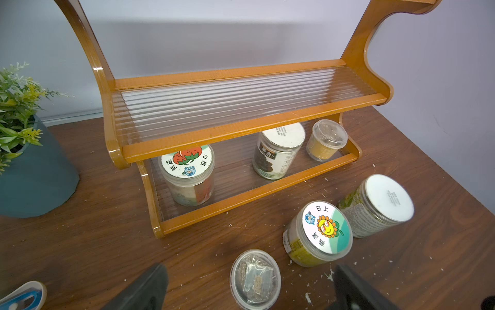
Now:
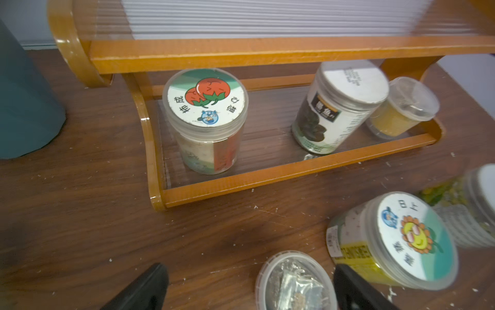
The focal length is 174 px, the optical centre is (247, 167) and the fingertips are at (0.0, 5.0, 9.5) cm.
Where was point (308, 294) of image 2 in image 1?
[263, 275]
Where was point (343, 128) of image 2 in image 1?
[282, 162]
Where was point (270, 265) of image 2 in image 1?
[237, 260]
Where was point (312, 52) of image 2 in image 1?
[245, 131]
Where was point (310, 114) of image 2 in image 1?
[260, 155]
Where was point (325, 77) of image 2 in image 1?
[263, 134]
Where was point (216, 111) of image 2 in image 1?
[193, 166]
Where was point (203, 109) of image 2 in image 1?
[185, 166]
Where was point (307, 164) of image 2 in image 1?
[264, 188]
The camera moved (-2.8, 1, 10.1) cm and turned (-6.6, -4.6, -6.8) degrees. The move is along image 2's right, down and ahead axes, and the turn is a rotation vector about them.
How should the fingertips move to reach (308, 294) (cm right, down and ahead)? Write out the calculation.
Same point in image 1: (263, 275)
Lens distortion: small
With the camera's turn undone = (263, 275) rotated by (6.6, 4.6, 6.8) degrees = (265, 252)
Disparity in x = 265 - 308 = -43 px
Pixels from centre = 265 - 247 = 18 px
Depth = (focal length * move right - pixels from centre * move ahead) / disparity = (174 * (-2.8) - 18 * 10.1) / (-43) = (-487.2 - 181.8) / (-43) = -669 / (-43) = 15.6 cm
Right of the camera: about 5.5 cm
Down from the camera: about 10.6 cm
Offset = (right, down, depth) - fingertips = (5.5, 10.6, 15.6) - (0.0, 5.0, 9.5) = (5.5, 5.6, 6.1) cm
Between the fingers? no
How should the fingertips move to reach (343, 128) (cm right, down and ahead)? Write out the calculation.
Same point in image 1: (282, 162)
Lens distortion: small
With the camera's turn undone = (282, 162) rotated by (6.6, 4.6, 6.8) degrees = (299, 147)
Disparity in x = 299 - 343 = -44 px
Pixels from centre = 299 - 247 = 52 px
Depth = (focal length * move right - pixels from centre * move ahead) / disparity = (174 * (-2.8) - 52 * 10.1) / (-44) = (-487.2 - 525.2) / (-44) = -1012.4 / (-44) = 23.0 cm
Right of the camera: about 12.7 cm
Down from the camera: about -4.8 cm
Offset = (right, down, depth) - fingertips = (12.7, -4.8, 23.0) - (0.0, 5.0, 9.5) = (12.7, -9.8, 13.5) cm
Between the fingers? no
